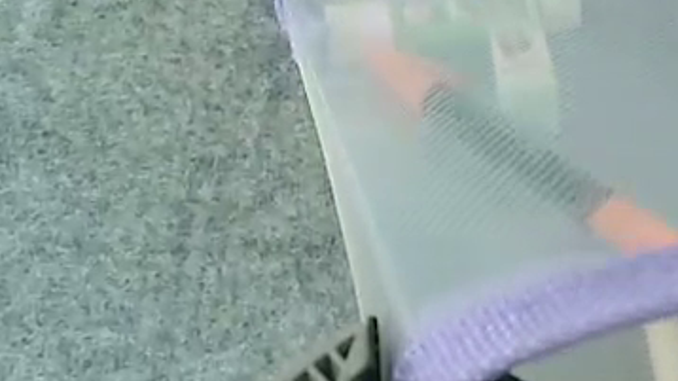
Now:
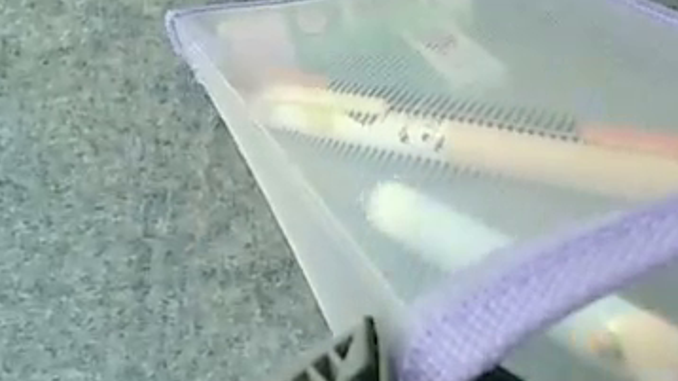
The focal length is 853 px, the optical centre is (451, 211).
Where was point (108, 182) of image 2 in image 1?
[156, 143]
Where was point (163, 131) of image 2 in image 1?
[216, 96]
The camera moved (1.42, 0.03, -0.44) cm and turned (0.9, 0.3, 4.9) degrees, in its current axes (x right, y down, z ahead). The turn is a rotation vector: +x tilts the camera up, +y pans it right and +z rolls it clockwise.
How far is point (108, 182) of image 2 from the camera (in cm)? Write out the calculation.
In image 1: (156, 143)
Lens distortion: small
With the camera's turn undone = (156, 143) rotated by (-0.9, -0.3, -4.9) degrees = (147, 182)
Parallax in x = 147 - 108 = 39 px
Pixels from centre = 147 - 451 = -304 px
Depth = (focal length * move right - pixels from centre * move ahead) / parallax = (853 * 1.42 - (-304) * (-0.44)) / 39 = (1211.26 - 133.76) / 39 = 1077.5 / 39 = 27.6 cm
